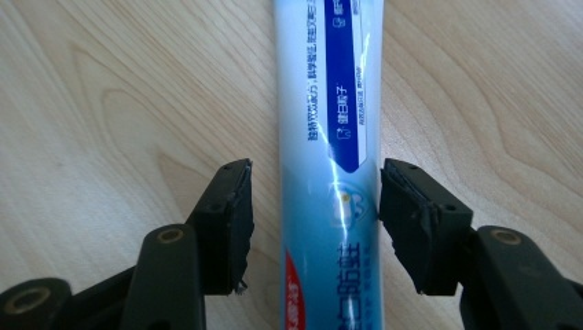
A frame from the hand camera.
What's the length of the vector from the surface at (179, 74) to the toothpaste tube @ (330, 171)?
A) 3.0 centimeters B) 4.3 centimeters C) 6.2 centimeters D) 9.0 centimeters
D)
Is the surface at (538, 161) nearer to the camera than the toothpaste tube @ (330, 171), or the other way round?
A) the surface at (538, 161) B) the toothpaste tube @ (330, 171)
B)
whether the surface at (337, 123) is farther from the viewer than the surface at (400, 227)
A) No B) Yes
B)
